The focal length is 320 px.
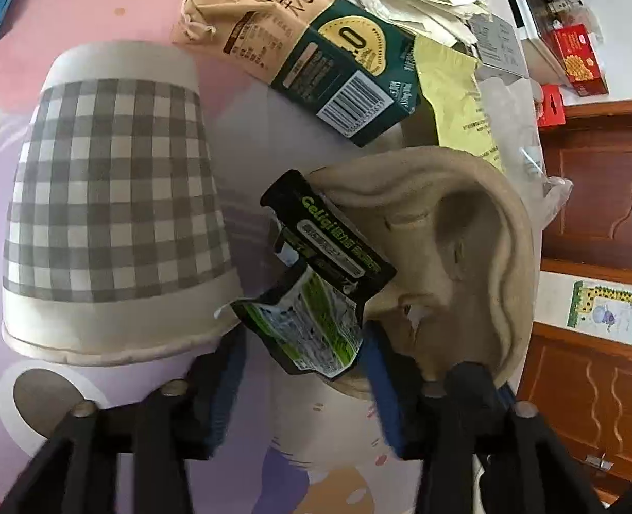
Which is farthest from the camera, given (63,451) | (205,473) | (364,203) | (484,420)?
(205,473)

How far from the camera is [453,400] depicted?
0.07 metres

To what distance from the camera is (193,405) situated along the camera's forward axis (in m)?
0.07

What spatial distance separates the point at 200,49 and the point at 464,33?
0.447ft

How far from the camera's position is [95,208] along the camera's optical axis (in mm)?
55

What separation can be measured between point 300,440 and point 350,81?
0.530ft

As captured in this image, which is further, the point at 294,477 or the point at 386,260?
the point at 294,477

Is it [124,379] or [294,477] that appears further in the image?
[294,477]

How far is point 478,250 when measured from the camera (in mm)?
94

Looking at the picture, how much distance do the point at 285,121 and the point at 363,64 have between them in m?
0.04

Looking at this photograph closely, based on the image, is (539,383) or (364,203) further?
(539,383)

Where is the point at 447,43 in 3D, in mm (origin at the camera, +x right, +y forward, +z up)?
(70, 127, 110)

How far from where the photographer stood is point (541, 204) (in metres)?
0.26

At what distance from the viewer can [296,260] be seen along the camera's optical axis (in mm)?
99

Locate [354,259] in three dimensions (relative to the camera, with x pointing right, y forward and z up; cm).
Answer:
(1.2, 10.0, -0.1)

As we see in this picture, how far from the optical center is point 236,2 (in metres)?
0.07

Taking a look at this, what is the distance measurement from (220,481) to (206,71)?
184 millimetres

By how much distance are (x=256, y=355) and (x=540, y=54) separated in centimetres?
161.1

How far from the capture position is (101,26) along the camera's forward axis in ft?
0.26

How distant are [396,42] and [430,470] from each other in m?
0.14

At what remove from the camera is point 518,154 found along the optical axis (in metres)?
0.22

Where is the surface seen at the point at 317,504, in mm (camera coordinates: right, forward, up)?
(3, 155, -156)

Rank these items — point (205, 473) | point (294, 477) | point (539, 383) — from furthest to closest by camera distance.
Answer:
point (539, 383) → point (294, 477) → point (205, 473)
